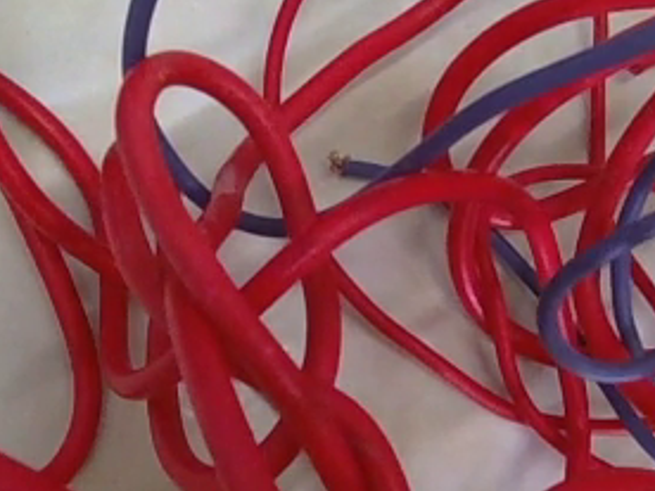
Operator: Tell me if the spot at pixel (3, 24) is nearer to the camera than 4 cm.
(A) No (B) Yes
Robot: A
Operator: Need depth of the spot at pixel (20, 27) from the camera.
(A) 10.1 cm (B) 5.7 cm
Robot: A
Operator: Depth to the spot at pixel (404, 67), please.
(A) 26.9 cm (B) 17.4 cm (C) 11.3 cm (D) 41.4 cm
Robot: C
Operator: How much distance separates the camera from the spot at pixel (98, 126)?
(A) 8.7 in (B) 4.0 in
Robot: B
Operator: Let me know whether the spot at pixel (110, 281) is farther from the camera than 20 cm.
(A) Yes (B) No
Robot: B
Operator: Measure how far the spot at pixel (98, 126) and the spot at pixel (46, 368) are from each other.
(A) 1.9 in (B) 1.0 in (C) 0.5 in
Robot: B
